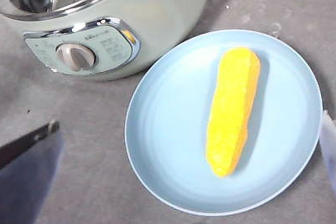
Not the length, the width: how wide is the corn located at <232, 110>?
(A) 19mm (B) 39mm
(B) 39mm
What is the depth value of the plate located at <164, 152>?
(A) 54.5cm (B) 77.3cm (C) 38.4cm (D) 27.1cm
(C) 38.4cm
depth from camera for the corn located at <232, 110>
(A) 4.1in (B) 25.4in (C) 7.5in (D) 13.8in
(D) 13.8in
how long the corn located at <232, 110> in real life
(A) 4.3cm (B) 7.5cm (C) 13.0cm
(C) 13.0cm
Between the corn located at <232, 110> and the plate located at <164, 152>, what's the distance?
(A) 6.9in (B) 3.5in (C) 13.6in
(B) 3.5in
